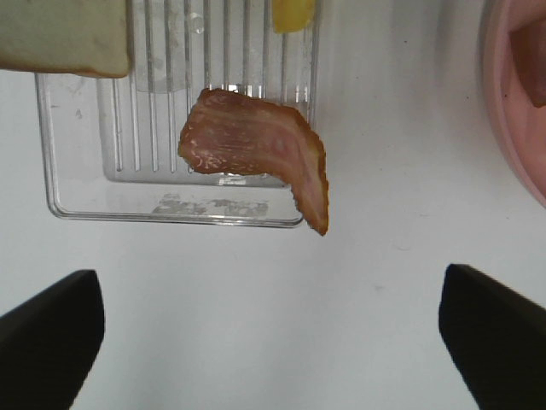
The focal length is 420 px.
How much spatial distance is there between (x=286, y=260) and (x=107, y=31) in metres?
0.166

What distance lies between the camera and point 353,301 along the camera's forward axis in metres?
0.274

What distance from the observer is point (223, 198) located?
26.2cm

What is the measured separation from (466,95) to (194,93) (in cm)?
15.6

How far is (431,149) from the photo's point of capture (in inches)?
9.78

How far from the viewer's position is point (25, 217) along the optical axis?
271 millimetres

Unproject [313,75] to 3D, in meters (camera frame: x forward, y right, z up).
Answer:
(0.242, 0.024, 0.063)

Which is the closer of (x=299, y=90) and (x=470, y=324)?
(x=470, y=324)

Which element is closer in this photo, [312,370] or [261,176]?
[261,176]

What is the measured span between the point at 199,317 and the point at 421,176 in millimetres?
169

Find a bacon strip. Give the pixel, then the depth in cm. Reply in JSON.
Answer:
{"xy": [257, 149], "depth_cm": 24.5}

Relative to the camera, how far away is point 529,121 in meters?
0.228

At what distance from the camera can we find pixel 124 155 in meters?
0.258

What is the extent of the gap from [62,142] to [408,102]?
0.679ft

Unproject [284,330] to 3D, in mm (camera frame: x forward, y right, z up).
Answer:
(281, 9, -96)

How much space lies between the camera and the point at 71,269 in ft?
0.914

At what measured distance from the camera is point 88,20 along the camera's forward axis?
199 millimetres

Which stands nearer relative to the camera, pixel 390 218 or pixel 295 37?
pixel 295 37
